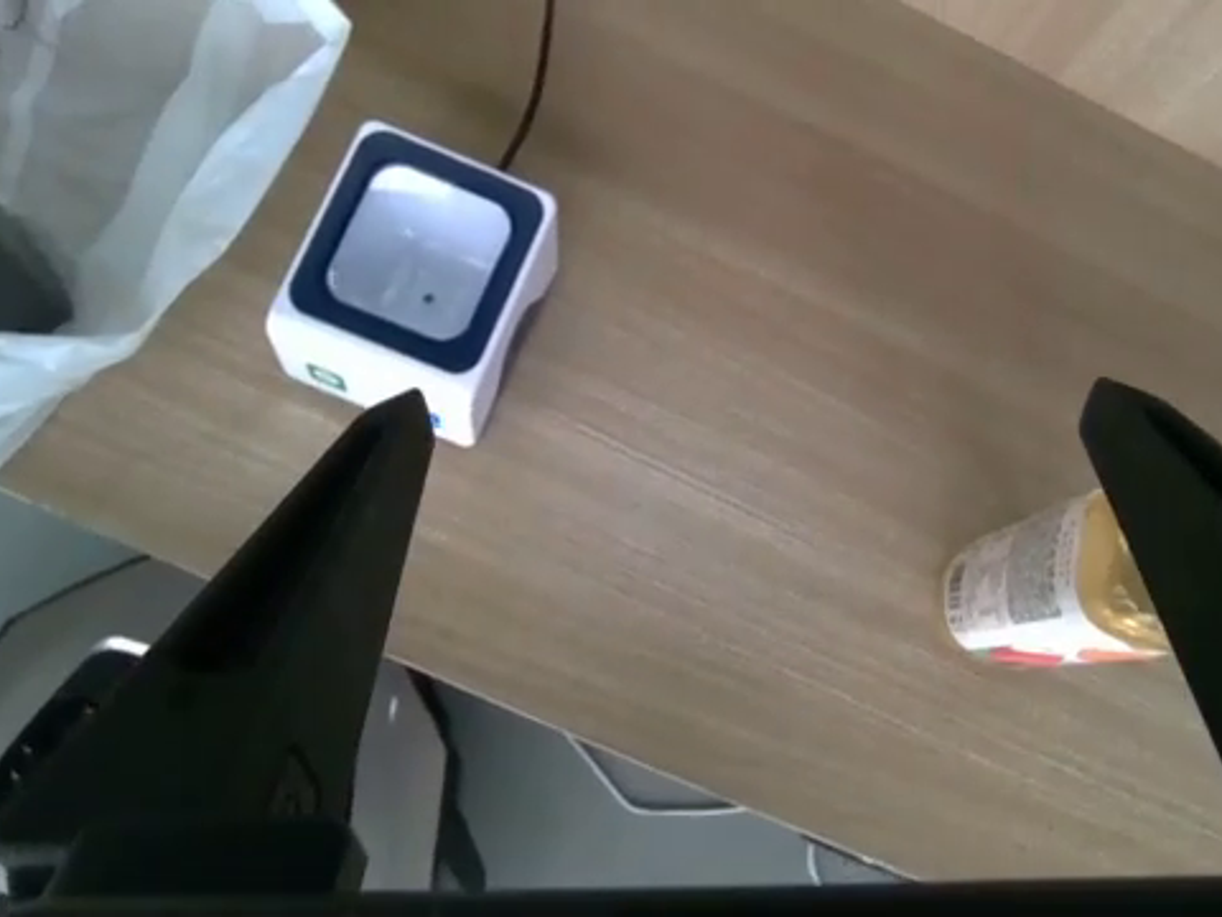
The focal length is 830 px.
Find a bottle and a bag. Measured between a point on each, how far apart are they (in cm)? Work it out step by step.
Bottle: at (1050, 607), depth: about 33.5 cm
Bag: at (120, 110), depth: about 40.6 cm
Offset across the image: about 48.5 cm
Depth offset = 40.6 - 33.5 = 7.1 cm
Straight-line distance = sqrt(offset across the image^2 + depth offset^2) = sqrt(48.5^2 + 7.1^2) = 49.0 cm
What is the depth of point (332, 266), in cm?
35.5
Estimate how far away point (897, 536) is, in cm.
44.0
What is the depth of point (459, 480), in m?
0.402
